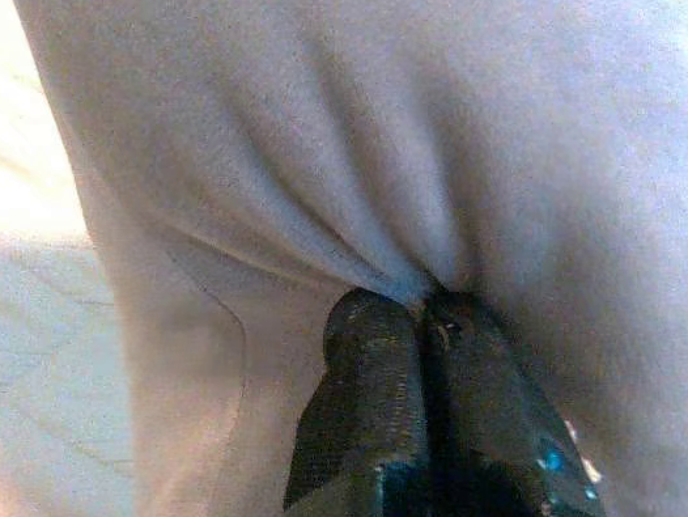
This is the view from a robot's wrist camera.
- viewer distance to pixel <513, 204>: 7.4 centimeters
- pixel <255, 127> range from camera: 7.8 centimeters
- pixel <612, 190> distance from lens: 7.1 centimeters
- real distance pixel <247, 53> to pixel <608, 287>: 6.0 centimeters
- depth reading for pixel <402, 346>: 7.1 centimeters
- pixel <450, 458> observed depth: 6.1 centimeters
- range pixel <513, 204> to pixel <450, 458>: 3.5 centimeters
